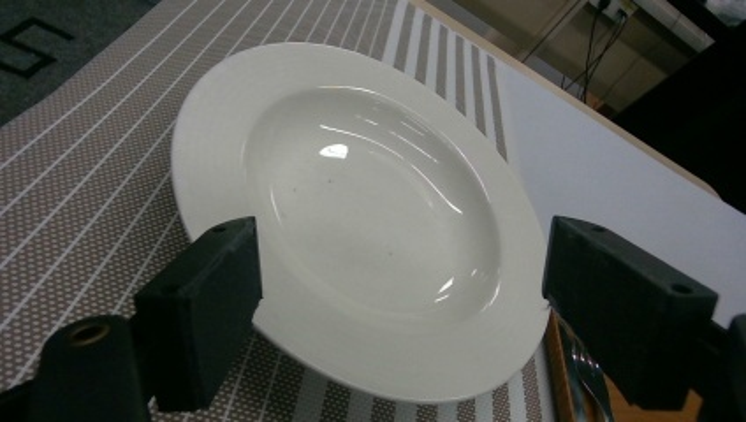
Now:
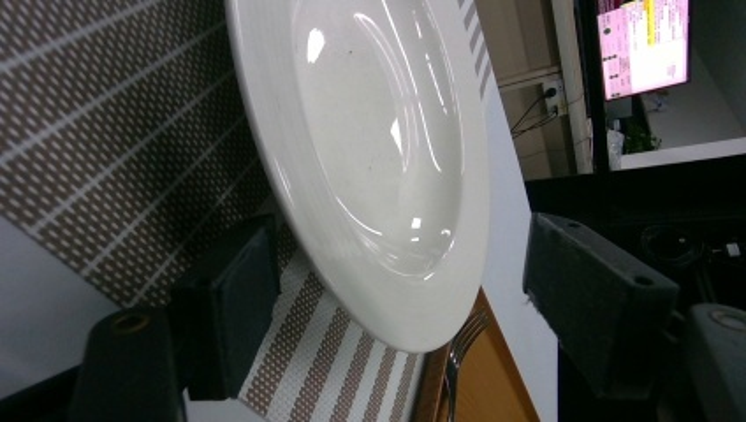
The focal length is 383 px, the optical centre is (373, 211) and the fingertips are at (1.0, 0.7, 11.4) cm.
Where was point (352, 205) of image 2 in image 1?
[376, 300]
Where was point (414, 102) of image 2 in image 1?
[406, 166]
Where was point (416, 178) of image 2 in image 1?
[441, 232]
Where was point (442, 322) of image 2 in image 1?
[511, 348]
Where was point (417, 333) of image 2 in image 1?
[480, 374]
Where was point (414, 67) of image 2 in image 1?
[390, 144]
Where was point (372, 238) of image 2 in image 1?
[402, 321]
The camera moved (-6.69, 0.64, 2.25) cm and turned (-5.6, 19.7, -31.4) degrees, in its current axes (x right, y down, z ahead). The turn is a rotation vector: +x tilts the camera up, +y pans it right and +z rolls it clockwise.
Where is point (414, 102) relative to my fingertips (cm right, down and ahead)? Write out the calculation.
Same point in image 1: (406, 166)
Lens distortion: small
Without the rotation = (406, 166) rotated by (5.6, -19.7, 31.4) degrees = (308, 116)
Shift in x = 308 − 414 = -106 px
Pixels from centre = 308 − 373 = -65 px
Depth = (focal length × move right − pixels from centre × move ahead) ÷ shift = (383 × (-6.69) − (-65) × 2.25) ÷ (-106) = (-2562.27 − (-146.25)) ÷ (-106) = -2416.02 ÷ (-106) = 22.8 cm
Right of the camera = (x − centre x) × depth ÷ focal length = (414 − 373) × 22.8 ÷ 383 = 2.4 cm
Down from the camera = (y − centre y) × depth ÷ focal length = (102 − 211) × 22.8 ÷ 383 = -6.5 cm
Offset = (right, down, depth) − fingertips = (2.4, -6.5, 22.8) − (1.0, 0.7, 11.4) = (1.4, -7.2, 11.4) cm
Would closing now pinch that exact spot? no
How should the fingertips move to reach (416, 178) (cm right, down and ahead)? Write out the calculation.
Same point in image 1: (441, 232)
Lens distortion: small
Without the rotation = (441, 232) rotated by (5.6, -19.7, 31.4) degrees = (304, 193)
Shift in x = 304 − 416 = -112 px
Pixels from centre = 304 − 373 = -69 px
Depth = (focal length × move right − pixels from centre × move ahead) ÷ shift = (383 × (-6.69) − (-69) × 2.25) ÷ (-112) = (-2562.27 − (-155.25)) ÷ (-112) = -2407.02 ÷ (-112) = 21.5 cm
Right of the camera = (x − centre x) × depth ÷ focal length = (416 − 373) × 21.5 ÷ 383 = 2.4 cm
Down from the camera = (y − centre y) × depth ÷ focal length = (178 − 211) × 21.5 ÷ 383 = -1.9 cm
Offset = (right, down, depth) − fingertips = (2.4, -1.9, 21.5) − (1.0, 0.7, 11.4) = (1.4, -2.6, 10.1) cm
Would closing now pinch that exact spot? no
